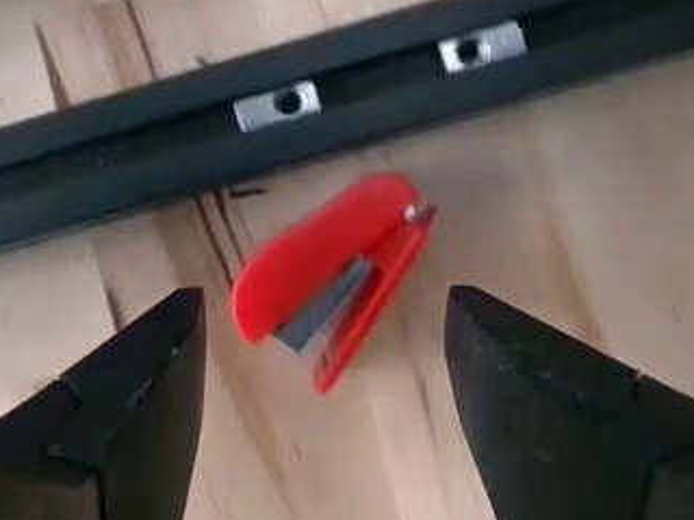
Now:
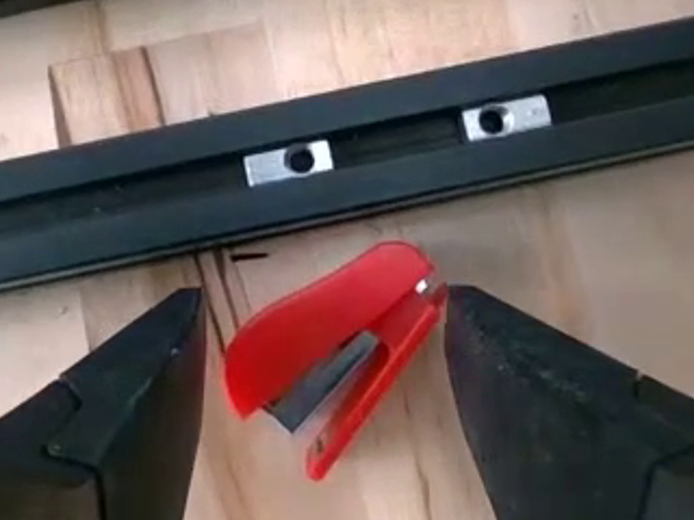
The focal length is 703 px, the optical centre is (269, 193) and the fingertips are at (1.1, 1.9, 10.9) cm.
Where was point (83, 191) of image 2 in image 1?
[84, 147]
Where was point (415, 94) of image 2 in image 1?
[393, 31]
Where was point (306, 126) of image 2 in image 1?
[291, 70]
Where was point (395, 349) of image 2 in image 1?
[389, 272]
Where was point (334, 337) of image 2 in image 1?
[332, 267]
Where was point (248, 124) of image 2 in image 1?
[234, 73]
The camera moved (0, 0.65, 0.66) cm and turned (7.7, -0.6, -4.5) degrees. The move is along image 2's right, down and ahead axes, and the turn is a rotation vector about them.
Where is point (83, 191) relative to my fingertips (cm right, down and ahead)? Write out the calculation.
Match in image 1: (84, 147)
Lens distortion: small
Without the rotation = (84, 147) rotated by (-7.7, 0.6, 4.5) degrees = (93, 227)
Disparity in y = 227 − 191 = 36 px
Pixels from centre = 227 − 193 = 34 px
Depth = (focal length × move down − pixels from centre × move ahead) / disparity = (703 × 0.65 − 34 × 0.66) / 36 = (456.95 − 22.44) / 36 = 434.51 / 36 = 12.1 cm
Right of the camera = (x − centre x) × depth / focal length = (83 − 269) × 12.1 / 703 = -3.2 cm
Down from the camera = (y − centre y) × depth / focal length = (191 − 193) × 12.1 / 703 = 0.0 cm
From the fingertips = (right, down, depth) − fingertips = (-3.2, 0.0, 12.1) − (1.1, 1.9, 10.9) = (-4.3, -1.9, 1.2) cm
Between the fingers? no
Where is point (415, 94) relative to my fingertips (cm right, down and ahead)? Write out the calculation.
Match in image 1: (393, 31)
Lens distortion: small
Without the rotation = (393, 31) rotated by (-7.7, 0.6, 4.5) degrees = (406, 138)
Disparity in y = 138 − 94 = 44 px
Pixels from centre = 138 − 193 = -55 px
Depth = (focal length × move down − pixels from centre × move ahead) / disparity = (703 × 0.65 − (-55) × 0.66) / 44 = (456.95 − (-36.3)) / 44 = 493.25 / 44 = 11.2 cm
Right of the camera = (x − centre x) × depth / focal length = (415 − 269) × 11.2 / 703 = 2.3 cm
Down from the camera = (y − centre y) × depth / focal length = (94 − 193) × 11.2 / 703 = -1.6 cm
From the fingertips = (right, down, depth) − fingertips = (2.3, -1.6, 11.2) − (1.1, 1.9, 10.9) = (1.2, -3.5, 0.3) cm
Between the fingers? no
